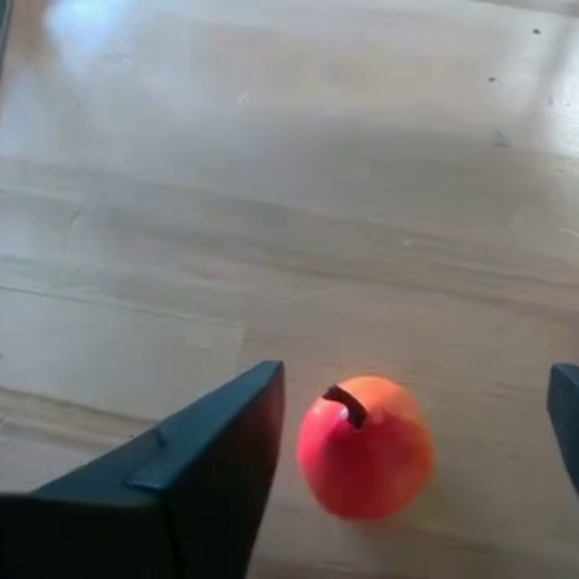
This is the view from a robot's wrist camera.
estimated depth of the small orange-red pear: 4 inches
